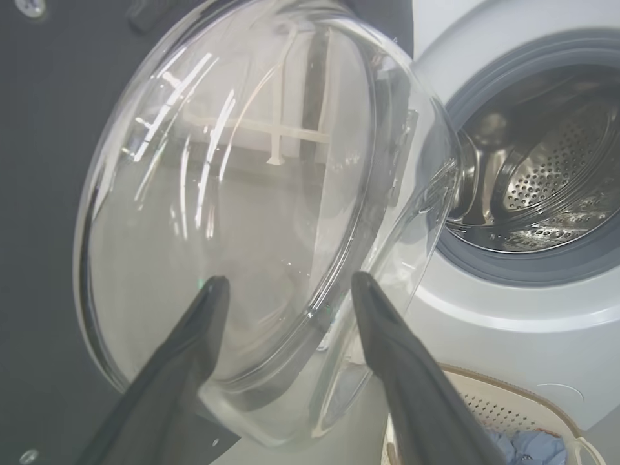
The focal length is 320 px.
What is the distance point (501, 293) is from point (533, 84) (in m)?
0.293

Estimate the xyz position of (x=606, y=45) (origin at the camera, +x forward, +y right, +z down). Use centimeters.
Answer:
(33.7, 31.0, -19.6)

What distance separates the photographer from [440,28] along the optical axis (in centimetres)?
36.4

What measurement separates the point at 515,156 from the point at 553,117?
57 mm

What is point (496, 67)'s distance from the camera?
1.230 ft

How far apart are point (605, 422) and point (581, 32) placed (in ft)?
1.983

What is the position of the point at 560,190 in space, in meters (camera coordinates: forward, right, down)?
(0.429, 0.331, -0.055)

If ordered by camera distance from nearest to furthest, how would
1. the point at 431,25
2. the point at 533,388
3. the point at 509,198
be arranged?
the point at 431,25, the point at 509,198, the point at 533,388

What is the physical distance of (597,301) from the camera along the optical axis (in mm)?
450

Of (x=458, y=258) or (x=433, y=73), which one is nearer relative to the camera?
(x=433, y=73)

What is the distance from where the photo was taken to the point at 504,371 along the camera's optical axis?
0.541 meters

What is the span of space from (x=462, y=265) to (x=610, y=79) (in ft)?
0.905

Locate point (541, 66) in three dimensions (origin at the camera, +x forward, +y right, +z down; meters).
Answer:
(0.362, 0.256, -0.184)

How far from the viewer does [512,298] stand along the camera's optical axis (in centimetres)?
49.2

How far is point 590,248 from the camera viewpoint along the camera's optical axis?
443mm

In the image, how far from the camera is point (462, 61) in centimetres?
37.4

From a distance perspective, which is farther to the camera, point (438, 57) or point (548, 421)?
point (548, 421)

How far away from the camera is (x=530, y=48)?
359 mm

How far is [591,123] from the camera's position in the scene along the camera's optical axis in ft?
1.240

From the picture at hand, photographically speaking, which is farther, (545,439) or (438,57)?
(545,439)

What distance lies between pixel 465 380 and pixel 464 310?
127 mm

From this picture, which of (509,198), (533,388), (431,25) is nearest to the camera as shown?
(431,25)

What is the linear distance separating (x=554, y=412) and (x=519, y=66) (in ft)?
1.695
